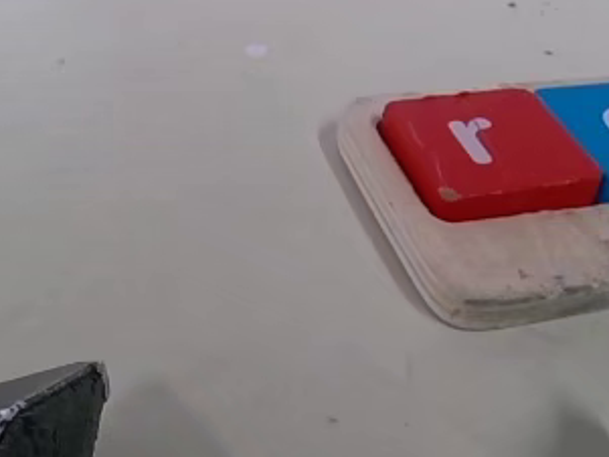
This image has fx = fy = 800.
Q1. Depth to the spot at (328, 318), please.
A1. 12.3 centimeters.

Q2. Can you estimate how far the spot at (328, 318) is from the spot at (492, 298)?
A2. 2.5 centimeters.

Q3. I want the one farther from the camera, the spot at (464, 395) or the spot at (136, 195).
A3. The spot at (136, 195).

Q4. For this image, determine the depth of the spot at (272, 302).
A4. 12.6 centimeters.

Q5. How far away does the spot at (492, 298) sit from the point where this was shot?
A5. 12.2 centimeters.

